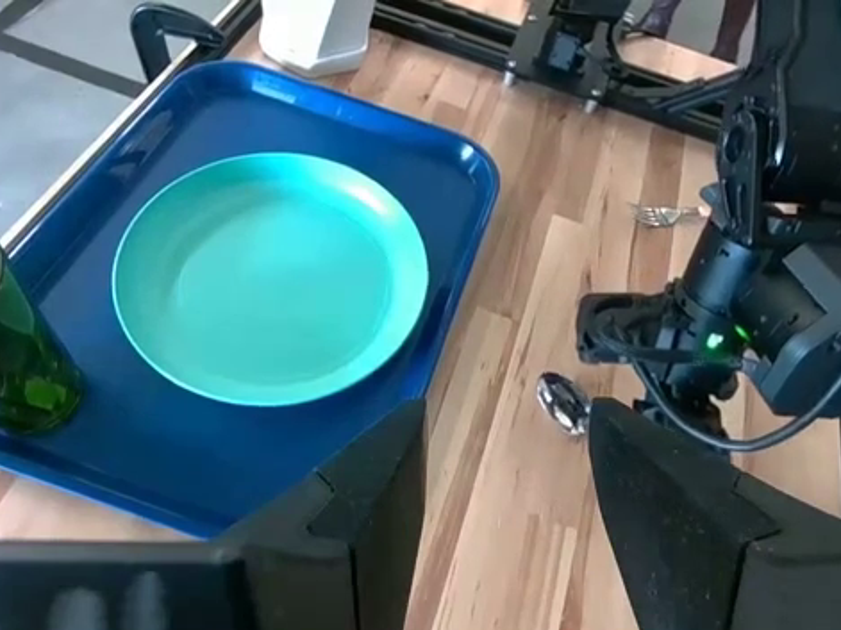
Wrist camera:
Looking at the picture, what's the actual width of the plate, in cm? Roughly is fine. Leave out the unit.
25
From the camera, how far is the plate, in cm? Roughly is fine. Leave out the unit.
52
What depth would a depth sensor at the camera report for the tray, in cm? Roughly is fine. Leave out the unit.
43
